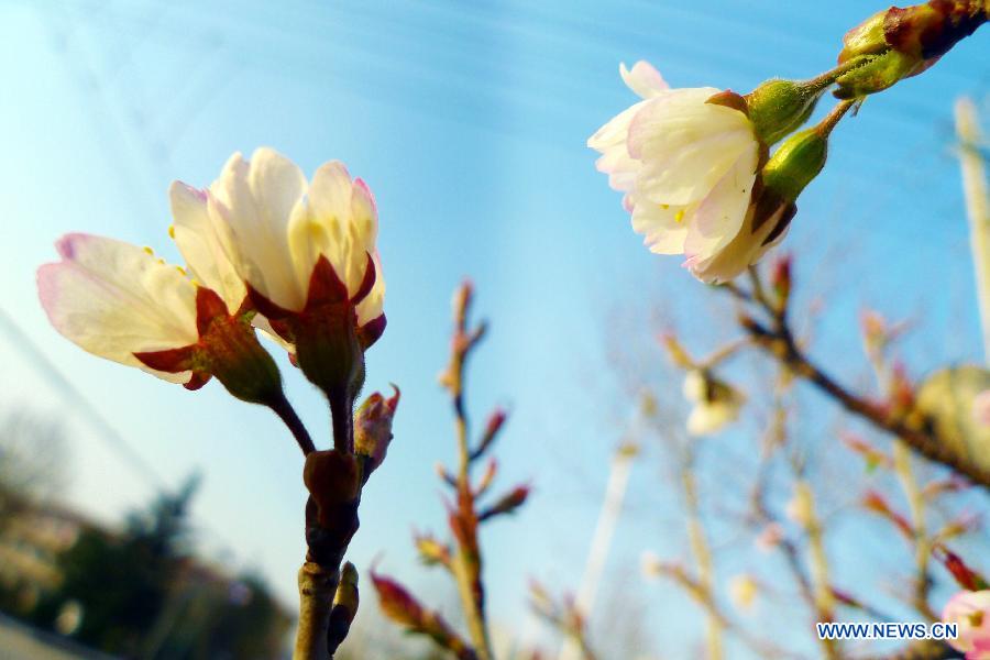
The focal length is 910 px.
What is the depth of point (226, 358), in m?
0.070
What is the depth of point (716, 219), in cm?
7.9
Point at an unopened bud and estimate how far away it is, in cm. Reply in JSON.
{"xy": [374, 428], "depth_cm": 6.7}
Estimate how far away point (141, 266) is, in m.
0.072
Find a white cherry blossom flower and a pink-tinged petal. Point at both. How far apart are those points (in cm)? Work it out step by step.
White cherry blossom flower: pixel (686, 174), depth ≈ 8.0 cm
Pink-tinged petal: pixel (118, 300), depth ≈ 7.1 cm
Gap across the image ≈ 4.8 cm
Depth gap = 8.0 - 7.1 = 0.9 cm
Total distance = sqrt(gap across the image^2 + depth gap^2) = sqrt(4.8^2 + 0.9^2) = 4.9 cm
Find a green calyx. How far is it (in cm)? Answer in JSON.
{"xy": [240, 361], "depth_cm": 6.9}
